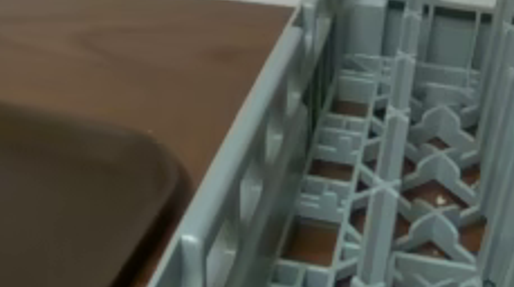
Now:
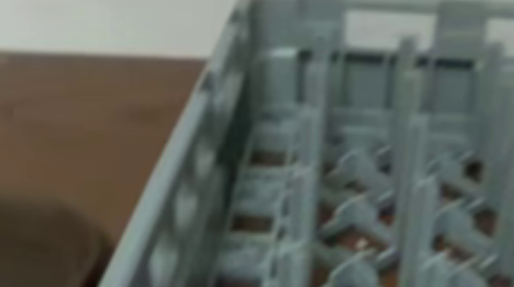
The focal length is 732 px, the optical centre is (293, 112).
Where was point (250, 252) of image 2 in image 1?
[328, 196]
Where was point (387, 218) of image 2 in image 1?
[470, 177]
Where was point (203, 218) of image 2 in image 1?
[286, 157]
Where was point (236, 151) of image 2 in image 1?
[319, 95]
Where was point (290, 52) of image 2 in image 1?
[378, 2]
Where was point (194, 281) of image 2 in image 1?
[274, 217]
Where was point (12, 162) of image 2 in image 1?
[93, 90]
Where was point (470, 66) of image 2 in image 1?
out of view
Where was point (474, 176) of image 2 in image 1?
out of view
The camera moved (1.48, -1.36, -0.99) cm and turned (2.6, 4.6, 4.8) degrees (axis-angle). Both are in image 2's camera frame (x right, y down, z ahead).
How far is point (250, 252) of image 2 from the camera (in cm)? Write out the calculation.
In image 1: (328, 196)
Lens distortion: small
With the camera's turn undone = (328, 196) rotated by (-2.6, -4.6, -4.8) degrees = (278, 229)
Shift in x = 278 - 250 = 28 px
Pixels from centre = 278 - 293 = -15 px
Depth = (focal length * move right - pixels from centre * move ahead) / shift = (732 * 1.48 - (-15) * (-0.99)) / 28 = (1083.36 - 14.85) / 28 = 1068.51 / 28 = 38.2 cm
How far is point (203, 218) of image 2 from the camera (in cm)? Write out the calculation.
In image 1: (286, 157)
Lens distortion: small
With the camera's turn undone = (286, 157) rotated by (-2.6, -4.6, -4.8) degrees = (232, 194)
Shift in x = 232 - 203 = 29 px
Pixels from centre = 232 - 293 = -61 px
Depth = (focal length * move right - pixels from centre * move ahead) / shift = (732 * 1.48 - (-61) * (-0.99)) / 29 = (1083.36 - 60.39) / 29 = 1022.97 / 29 = 35.3 cm
